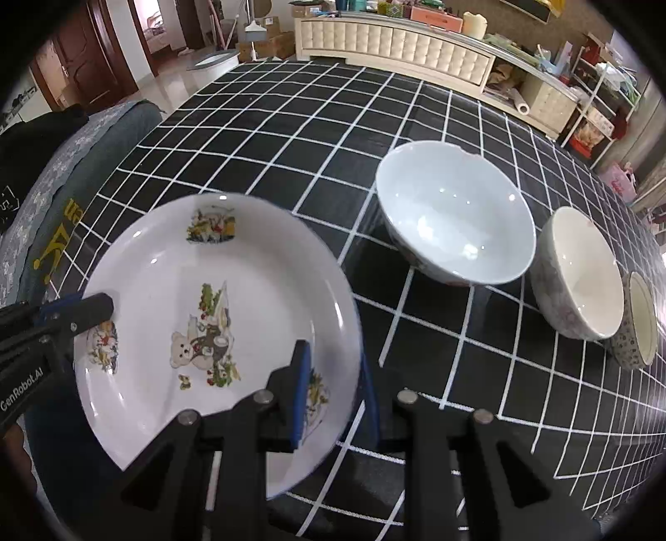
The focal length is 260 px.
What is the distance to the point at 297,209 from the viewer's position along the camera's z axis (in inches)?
7.47

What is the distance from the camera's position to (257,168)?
20.9 centimetres

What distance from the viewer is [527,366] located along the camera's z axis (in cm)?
14.2

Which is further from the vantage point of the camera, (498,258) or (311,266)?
(498,258)

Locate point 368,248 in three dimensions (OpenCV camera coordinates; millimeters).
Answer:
(24, -24, 177)

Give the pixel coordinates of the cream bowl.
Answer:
(579,271)

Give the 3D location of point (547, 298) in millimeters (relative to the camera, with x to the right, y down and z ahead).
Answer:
(147, 11, 130)

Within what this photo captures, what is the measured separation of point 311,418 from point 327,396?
0.013 meters

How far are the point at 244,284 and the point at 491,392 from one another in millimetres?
173

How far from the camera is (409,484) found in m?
0.045

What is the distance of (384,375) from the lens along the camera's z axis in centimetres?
9.1

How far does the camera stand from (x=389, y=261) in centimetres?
17.3

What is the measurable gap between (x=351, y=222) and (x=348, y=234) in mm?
11

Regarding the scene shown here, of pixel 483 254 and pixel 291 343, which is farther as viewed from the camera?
pixel 483 254

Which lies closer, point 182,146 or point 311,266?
point 311,266

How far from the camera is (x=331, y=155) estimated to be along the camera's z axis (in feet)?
0.703

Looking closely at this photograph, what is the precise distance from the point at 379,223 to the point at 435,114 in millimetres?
205

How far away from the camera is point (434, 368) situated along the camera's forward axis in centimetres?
14.5
